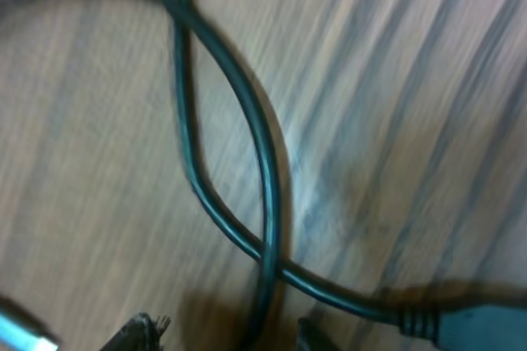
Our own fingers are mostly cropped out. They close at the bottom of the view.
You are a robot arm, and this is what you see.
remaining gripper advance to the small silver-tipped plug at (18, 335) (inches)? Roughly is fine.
It's 1 inch.
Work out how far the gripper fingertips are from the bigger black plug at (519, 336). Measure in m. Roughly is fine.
approx 0.06 meters
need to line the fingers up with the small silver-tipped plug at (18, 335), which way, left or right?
Pretty sure it's left.
